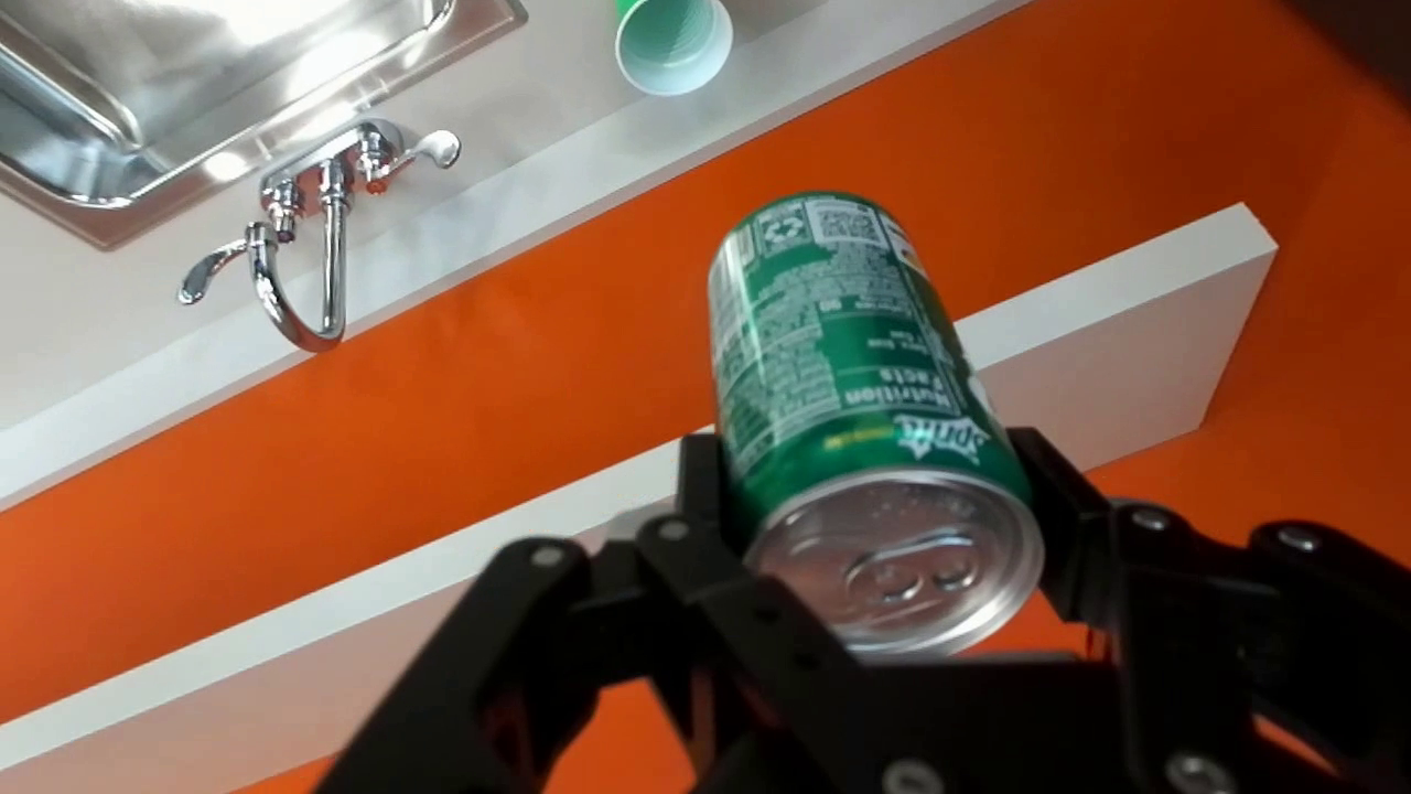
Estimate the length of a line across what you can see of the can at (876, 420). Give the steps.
Physical span ≈ 5.2 cm
Endpoints: (731, 492), (974, 373)
Apparent span = sqrt((974 - 731)^2 + (492 - 373)^2) = 271 px
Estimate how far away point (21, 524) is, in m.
0.890
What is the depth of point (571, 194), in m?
0.776
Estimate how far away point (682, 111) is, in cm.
76.6
